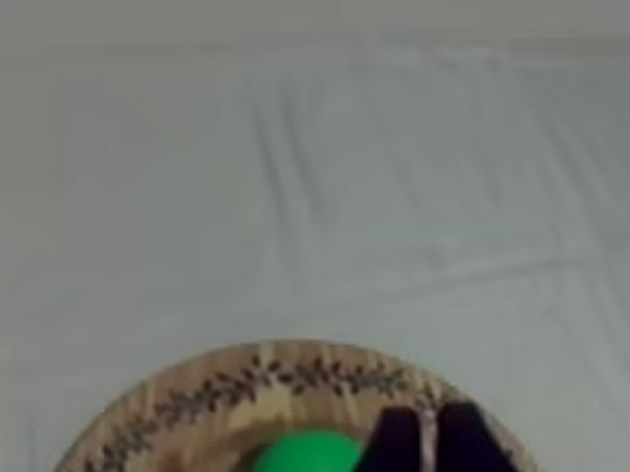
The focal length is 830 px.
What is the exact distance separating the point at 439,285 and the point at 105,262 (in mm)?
223

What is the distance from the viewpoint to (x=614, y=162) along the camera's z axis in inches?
25.52

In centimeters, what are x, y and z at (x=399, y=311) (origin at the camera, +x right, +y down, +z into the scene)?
(5.5, 5.0, 54.1)

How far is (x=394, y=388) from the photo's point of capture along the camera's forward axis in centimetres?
50.4

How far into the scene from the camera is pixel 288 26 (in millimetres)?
614

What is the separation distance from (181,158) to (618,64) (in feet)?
1.350

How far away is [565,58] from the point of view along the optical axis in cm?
70.2

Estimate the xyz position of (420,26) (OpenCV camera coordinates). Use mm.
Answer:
(84, -170, 651)

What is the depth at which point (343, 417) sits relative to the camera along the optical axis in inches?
19.22

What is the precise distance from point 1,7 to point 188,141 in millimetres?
165

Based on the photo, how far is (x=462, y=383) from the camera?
0.522 meters

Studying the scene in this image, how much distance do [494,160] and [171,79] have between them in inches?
10.02

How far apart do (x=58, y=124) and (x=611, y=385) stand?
0.429 meters

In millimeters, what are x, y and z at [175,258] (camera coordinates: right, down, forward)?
(-90, 15, 530)

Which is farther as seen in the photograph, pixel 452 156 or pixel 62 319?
pixel 452 156

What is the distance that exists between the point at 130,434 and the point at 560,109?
43.7 cm

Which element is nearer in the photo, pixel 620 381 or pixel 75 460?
pixel 75 460

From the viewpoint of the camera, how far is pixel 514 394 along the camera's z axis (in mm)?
524

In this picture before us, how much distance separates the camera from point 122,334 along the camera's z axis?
0.494 metres

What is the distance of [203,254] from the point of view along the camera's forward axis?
537mm

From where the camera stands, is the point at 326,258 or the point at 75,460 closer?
the point at 75,460
